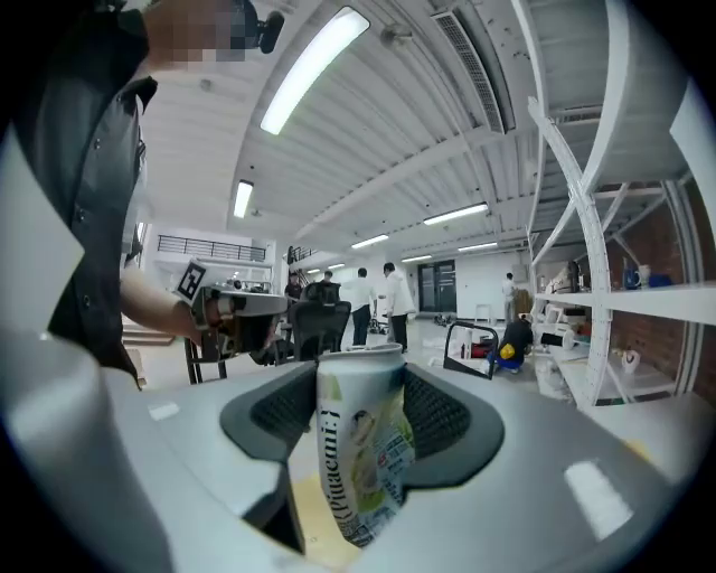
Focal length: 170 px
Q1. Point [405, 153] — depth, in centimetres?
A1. 185.3 cm.

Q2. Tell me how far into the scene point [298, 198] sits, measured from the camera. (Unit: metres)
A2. 2.867 m.

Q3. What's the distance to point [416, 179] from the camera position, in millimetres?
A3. 2367 mm.

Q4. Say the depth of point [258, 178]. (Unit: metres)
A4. 2.154 m.

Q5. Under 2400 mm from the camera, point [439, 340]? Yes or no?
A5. No.

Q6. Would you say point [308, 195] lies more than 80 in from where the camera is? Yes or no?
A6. Yes.

